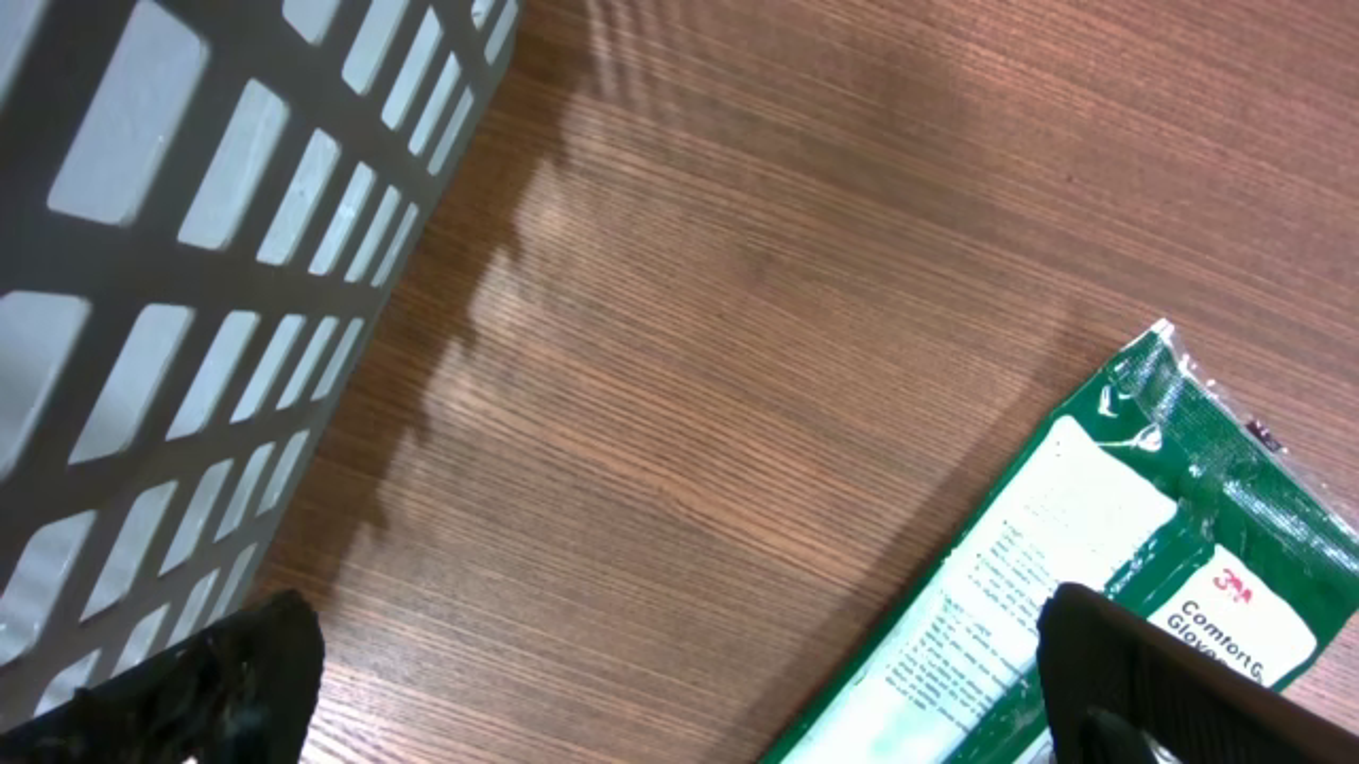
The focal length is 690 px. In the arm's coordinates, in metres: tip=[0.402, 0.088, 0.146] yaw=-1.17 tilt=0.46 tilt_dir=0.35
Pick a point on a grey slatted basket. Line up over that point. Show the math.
Grey slatted basket: at (234, 134)
Where the gripper would land: (666, 478)
Gap right in the picture: about -0.066 m
Gap up in the picture: about 0.069 m
Picture right, in the arm's axes = (cos(yaw), sin(yaw)) = (cos(-1.17), sin(-1.17)) = (0.390, -0.921)
Picture up, in the arm's axes = (-sin(yaw), cos(yaw)) = (0.921, 0.390)
Move = gap right * picture right + gap up * picture up = -0.066 * (0.390, -0.921) + 0.069 * (0.921, 0.390) = (0.038, 0.088) m
Target = tip + move = (0.402, 0.088) + (0.038, 0.088) = (0.440, 0.176) m
Length of the move = sqrt(0.038^2 + 0.088^2) = 0.096 m
Lined up to begin with (within 0.02 m)? 0.096 >= 0.02, so no
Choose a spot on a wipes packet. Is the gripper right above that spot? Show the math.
Wipes packet: at (1149, 506)
Where the gripper would land: (666, 478)
Gap right in the picture: about 0.175 m
Gap up in the picture: about -0.008 m
Picture right, in the arm's axes = (cos(yaw), sin(yaw)) = (cos(-1.17), sin(-1.17)) = (0.390, -0.921)
Picture up, in the arm's axes = (-sin(yaw), cos(yaw)) = (0.921, 0.390)
Move = gap right * picture right + gap up * picture up = 0.175 * (0.390, -0.921) + (-0.008) * (0.921, 0.390) = (0.061, -0.164) m
Target = tip + move = (0.402, 0.088) + (0.061, -0.164) = (0.463, -0.076) m
Length of the move = sqrt(0.061^2 + (-0.164)^2) = 0.175 m
Lined up (within 0.02 m)? 0.175 >= 0.02, so no
